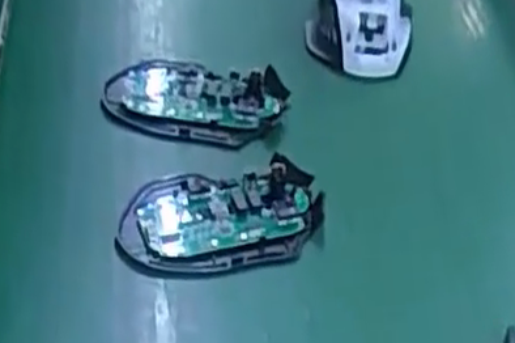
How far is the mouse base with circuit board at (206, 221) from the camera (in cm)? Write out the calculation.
Endpoints: (114, 244), (325, 197)
Real size ≈ 12.0 cm
Size in pixels = sqrt((325 - 114)^2 + (244 - 197)^2) = 216 px
Focal length ≈ 870 px
Depth = focal length * real size / size in pixels = 870 * 12.0 / 216 = 48.3 cm
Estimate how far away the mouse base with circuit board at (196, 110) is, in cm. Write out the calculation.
Endpoints: (100, 99), (287, 108)
Real size ≈ 12.1 cm
Size in pixels = sqrt((287 - 100)^2 + (108 - 99)^2) = 187 px
Depth = focal length * real size / size in pixels = 870 * 12.1 / 187 = 56.3 cm
